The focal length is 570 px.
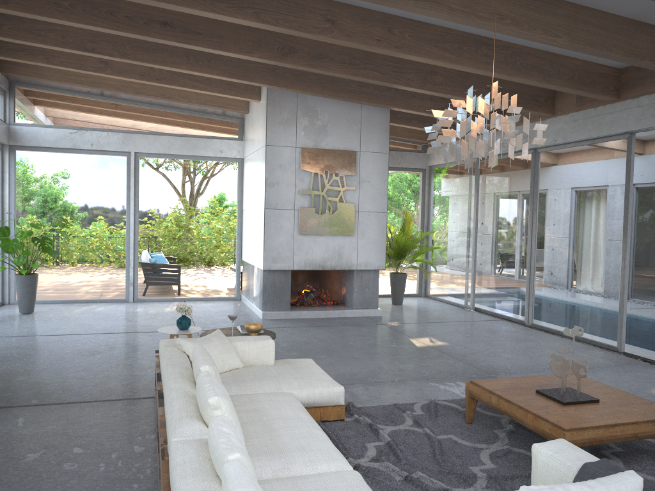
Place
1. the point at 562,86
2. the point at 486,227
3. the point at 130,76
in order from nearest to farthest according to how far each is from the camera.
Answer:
the point at 562,86 < the point at 130,76 < the point at 486,227

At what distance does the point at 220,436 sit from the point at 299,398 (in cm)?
191

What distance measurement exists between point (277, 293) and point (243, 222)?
2172 mm

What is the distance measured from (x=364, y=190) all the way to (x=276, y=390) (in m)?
5.40

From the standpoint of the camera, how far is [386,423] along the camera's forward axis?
4380mm

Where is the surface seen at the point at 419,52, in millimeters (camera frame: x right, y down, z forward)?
(992, -2092, 6132)

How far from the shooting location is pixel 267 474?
2.85 metres

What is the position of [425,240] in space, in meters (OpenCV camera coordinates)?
(2.04, -0.10, 11.87)

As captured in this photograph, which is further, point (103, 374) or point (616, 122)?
point (616, 122)

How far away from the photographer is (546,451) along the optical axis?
8.83ft

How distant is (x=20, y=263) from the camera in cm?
831

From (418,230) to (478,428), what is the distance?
307 inches

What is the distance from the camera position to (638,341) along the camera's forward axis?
812 centimetres

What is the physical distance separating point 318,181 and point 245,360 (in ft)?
14.9

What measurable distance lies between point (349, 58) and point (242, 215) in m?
4.47

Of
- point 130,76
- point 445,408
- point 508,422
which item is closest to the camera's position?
point 508,422

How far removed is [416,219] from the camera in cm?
1185

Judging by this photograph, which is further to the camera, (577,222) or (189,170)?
(189,170)

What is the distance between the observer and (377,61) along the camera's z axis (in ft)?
23.7

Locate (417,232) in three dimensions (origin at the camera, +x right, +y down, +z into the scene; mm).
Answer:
(1769, -258, 11163)

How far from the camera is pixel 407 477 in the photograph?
11.2ft

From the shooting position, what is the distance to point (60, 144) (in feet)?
31.8

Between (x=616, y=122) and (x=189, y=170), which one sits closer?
(x=616, y=122)
